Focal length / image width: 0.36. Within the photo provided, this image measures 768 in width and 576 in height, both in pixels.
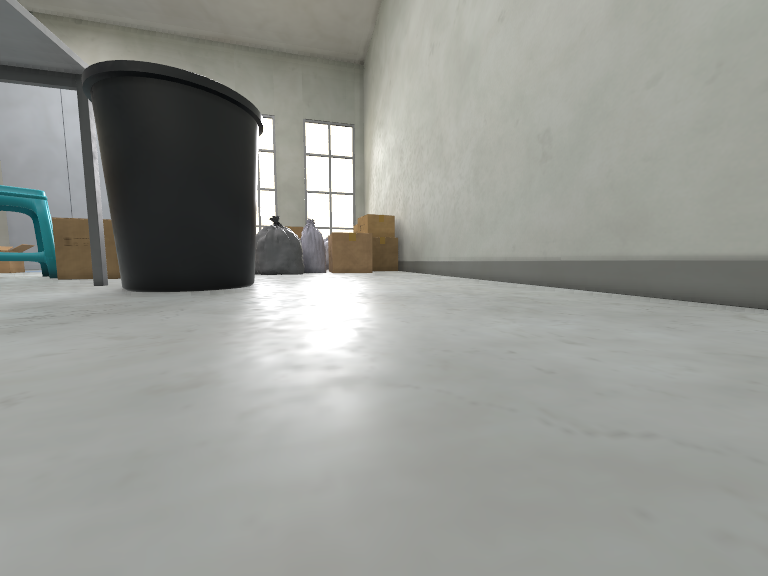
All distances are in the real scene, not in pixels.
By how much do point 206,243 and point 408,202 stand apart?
1814mm

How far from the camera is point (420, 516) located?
0.10m

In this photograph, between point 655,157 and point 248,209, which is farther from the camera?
point 248,209

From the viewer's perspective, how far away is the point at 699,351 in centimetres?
29.0

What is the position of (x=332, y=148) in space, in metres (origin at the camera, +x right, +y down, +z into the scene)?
(-0.721, -1.953, 4.184)

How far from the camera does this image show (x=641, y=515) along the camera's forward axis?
0.10 metres

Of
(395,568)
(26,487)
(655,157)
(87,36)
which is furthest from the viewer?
(87,36)

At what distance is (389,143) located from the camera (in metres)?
2.95

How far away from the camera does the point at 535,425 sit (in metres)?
0.16

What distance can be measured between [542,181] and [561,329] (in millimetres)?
860

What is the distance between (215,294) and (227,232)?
0.23 meters

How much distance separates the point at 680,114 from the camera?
0.66 metres

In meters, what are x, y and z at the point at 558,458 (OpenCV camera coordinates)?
(0.078, 0.076, 0.133)

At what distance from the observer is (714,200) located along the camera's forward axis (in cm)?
61.0

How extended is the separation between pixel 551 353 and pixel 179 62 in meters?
5.08

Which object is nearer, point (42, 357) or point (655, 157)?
point (42, 357)

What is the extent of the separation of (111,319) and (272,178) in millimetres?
4033

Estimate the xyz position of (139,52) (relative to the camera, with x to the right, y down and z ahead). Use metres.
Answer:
(-2.874, -2.768, 3.512)

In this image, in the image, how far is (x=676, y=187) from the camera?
672 millimetres

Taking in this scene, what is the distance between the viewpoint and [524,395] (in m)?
0.20

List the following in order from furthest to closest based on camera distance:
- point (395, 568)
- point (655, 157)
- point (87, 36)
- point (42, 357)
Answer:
point (87, 36)
point (655, 157)
point (42, 357)
point (395, 568)

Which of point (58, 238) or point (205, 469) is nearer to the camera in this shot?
point (205, 469)

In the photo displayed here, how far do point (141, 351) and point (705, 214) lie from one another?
99.2 cm
